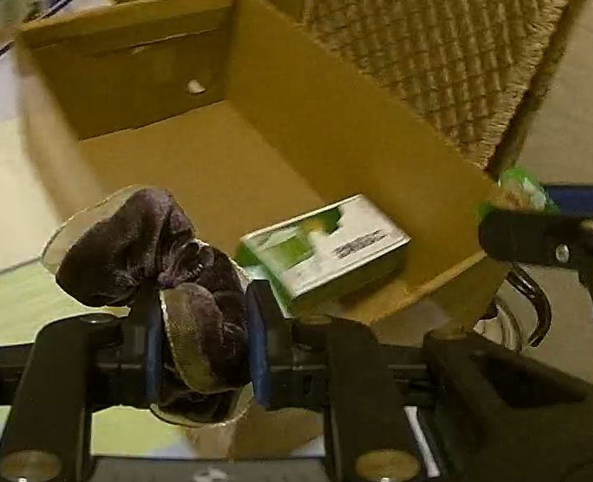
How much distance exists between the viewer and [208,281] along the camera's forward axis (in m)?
0.140

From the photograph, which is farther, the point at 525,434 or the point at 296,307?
the point at 296,307

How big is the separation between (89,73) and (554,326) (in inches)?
33.19

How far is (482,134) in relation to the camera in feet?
2.716

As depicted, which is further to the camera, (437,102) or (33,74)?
(437,102)

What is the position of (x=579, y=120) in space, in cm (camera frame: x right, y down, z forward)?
(41.5, -15.7, 80.8)

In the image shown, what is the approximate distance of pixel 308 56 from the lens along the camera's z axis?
1.554ft

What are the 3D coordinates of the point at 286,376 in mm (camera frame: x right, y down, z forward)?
(-1, 23, 103)

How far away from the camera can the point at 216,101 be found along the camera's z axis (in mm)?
596

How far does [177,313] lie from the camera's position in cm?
13.1

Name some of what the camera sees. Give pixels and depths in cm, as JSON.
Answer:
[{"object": "cardboard box", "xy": [357, 115], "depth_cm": 45.5}]

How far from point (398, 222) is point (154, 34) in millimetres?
256

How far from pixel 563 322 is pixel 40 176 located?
0.844m

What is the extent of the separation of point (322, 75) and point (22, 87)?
0.768 ft

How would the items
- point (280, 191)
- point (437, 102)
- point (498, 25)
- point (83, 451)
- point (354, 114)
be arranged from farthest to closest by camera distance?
point (437, 102), point (498, 25), point (280, 191), point (354, 114), point (83, 451)

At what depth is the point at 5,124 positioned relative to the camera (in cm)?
51.9

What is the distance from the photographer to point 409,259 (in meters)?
0.458

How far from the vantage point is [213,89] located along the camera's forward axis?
22.89 inches
